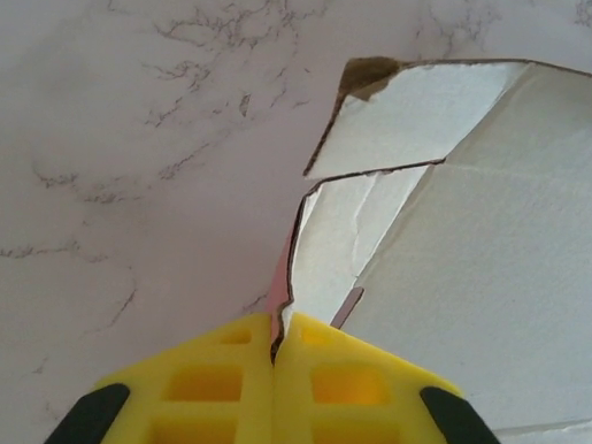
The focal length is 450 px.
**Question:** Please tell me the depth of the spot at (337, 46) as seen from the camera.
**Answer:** Around 27.7 cm

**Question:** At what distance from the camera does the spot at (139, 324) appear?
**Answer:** Around 19.1 cm

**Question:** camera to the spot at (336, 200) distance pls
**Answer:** Around 8.7 cm

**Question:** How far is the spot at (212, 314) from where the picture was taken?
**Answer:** Around 20.4 cm

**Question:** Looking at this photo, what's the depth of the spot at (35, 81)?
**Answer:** Around 20.1 cm

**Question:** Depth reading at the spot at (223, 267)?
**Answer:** Around 21.2 cm

